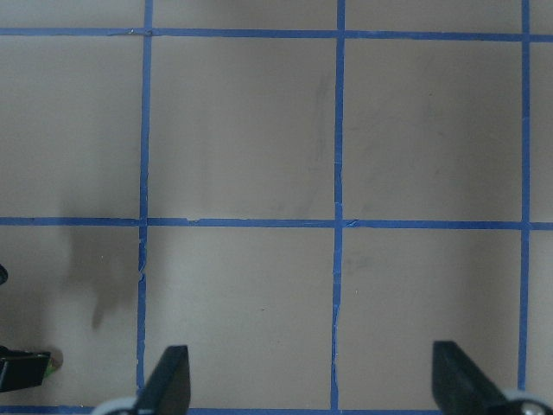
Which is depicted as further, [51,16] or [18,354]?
[51,16]

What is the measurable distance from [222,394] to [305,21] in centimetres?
47.8

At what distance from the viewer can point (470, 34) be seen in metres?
0.51

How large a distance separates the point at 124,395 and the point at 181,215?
0.23m

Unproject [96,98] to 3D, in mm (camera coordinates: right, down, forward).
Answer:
(-226, -138, 500)

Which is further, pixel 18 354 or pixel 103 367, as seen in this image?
pixel 103 367

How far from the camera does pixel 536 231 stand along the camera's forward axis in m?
0.50

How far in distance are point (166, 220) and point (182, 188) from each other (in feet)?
0.15

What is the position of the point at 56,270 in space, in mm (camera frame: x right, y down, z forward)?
(-274, 76, 496)

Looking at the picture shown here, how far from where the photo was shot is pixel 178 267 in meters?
0.50

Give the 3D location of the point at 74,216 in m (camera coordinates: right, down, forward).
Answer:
(-0.252, 0.009, 0.498)

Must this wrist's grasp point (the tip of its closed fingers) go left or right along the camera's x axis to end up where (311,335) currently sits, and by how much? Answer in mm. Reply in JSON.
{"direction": "right", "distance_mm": 30}

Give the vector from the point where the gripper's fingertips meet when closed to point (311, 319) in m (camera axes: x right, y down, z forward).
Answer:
(0.030, 0.080, 0.339)

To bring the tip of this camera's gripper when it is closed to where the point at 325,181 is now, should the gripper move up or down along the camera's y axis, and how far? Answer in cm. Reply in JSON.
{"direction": "up", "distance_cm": 9.2}

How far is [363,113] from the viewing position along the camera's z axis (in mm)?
504

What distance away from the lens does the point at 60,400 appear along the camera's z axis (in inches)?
19.44

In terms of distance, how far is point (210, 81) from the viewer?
50.2 centimetres

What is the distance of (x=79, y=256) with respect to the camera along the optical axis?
0.50 metres

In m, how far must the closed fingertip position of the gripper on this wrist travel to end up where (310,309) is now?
0.35

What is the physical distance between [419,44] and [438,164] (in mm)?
154

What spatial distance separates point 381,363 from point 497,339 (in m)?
0.15

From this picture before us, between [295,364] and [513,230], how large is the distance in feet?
1.06

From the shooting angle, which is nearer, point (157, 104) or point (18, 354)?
point (18, 354)

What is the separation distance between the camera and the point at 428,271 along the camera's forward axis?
50.2cm

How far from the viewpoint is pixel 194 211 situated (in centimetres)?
50.0
